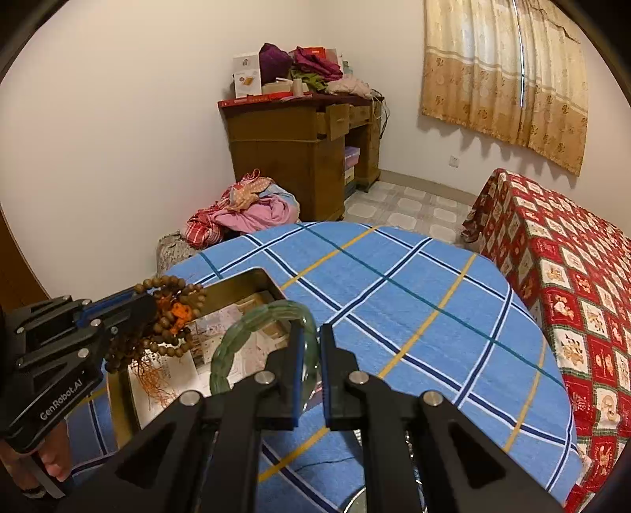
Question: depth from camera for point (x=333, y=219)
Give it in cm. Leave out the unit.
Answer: 143.0

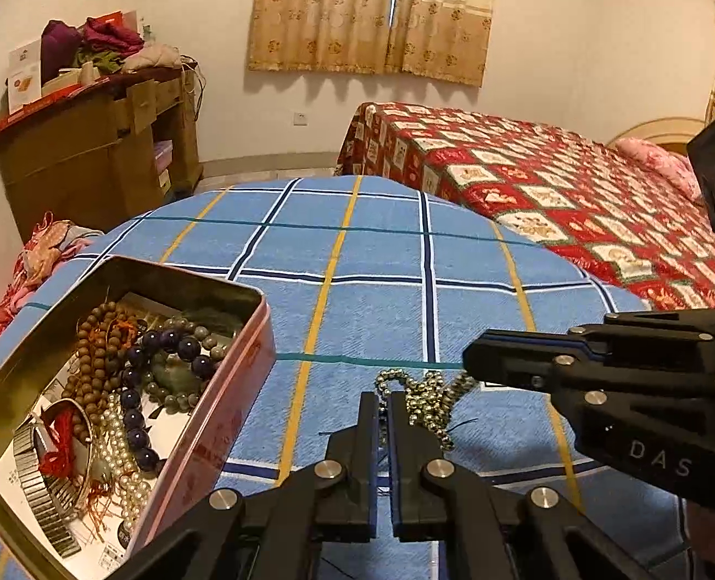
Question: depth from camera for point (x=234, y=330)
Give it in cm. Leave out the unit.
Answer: 20.0

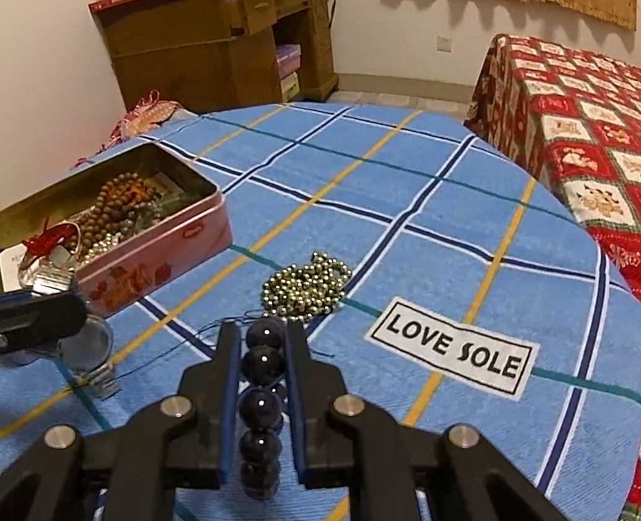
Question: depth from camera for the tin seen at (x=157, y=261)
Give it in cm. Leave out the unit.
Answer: 24.2

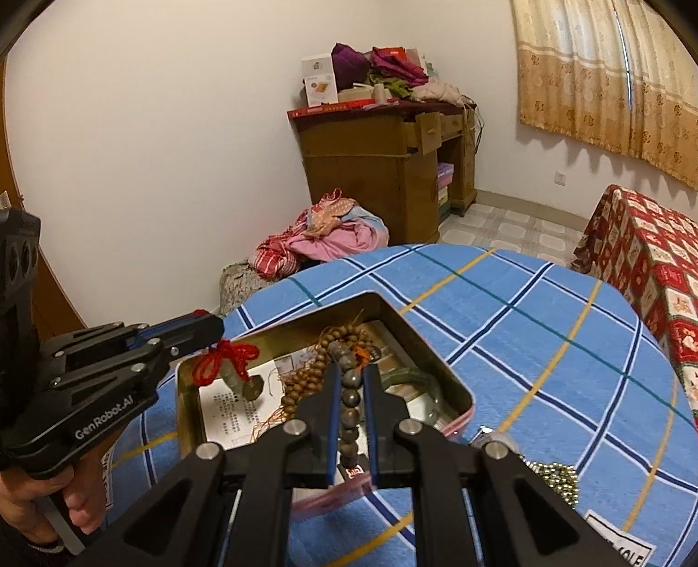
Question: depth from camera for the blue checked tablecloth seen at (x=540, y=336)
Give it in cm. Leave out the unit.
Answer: 23.2

